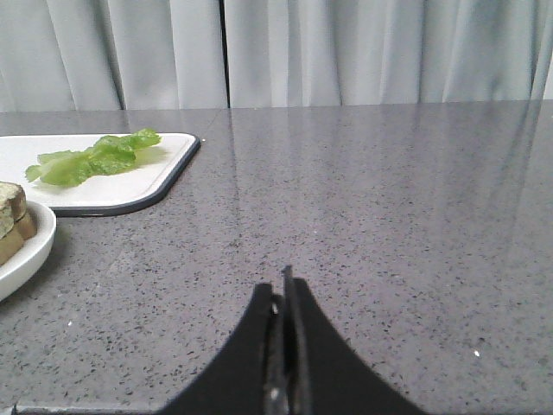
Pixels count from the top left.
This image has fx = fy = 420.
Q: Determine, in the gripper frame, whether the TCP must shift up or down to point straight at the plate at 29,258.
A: down
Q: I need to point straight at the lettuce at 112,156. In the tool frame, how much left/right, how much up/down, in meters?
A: 0.181 m left / 0.050 m down
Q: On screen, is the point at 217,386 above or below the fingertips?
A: below
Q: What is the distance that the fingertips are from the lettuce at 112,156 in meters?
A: ~0.400 m
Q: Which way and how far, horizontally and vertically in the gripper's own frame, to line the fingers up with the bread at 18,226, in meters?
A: 0.196 m left / 0.063 m down
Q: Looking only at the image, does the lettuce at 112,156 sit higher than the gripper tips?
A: yes
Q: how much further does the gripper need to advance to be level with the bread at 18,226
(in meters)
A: ~0.195 m
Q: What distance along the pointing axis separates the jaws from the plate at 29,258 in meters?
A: ~0.145 m
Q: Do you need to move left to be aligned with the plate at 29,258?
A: yes
